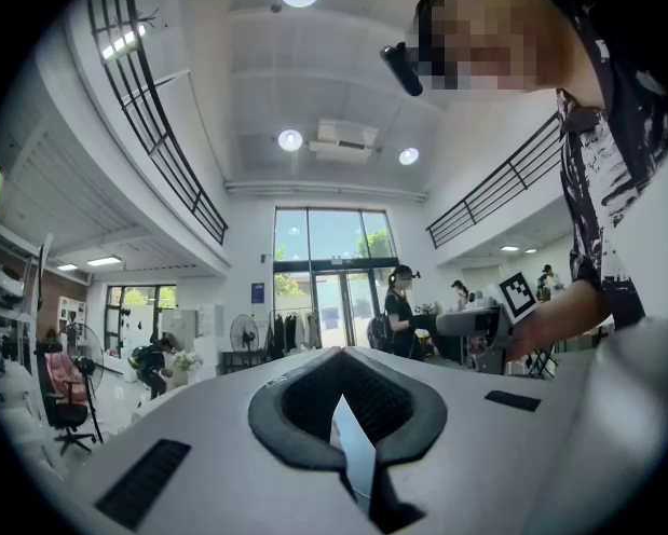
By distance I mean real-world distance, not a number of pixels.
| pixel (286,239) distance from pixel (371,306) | 3.09 m |
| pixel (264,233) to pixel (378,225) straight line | 3.65 m |
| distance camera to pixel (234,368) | 2.94 m |
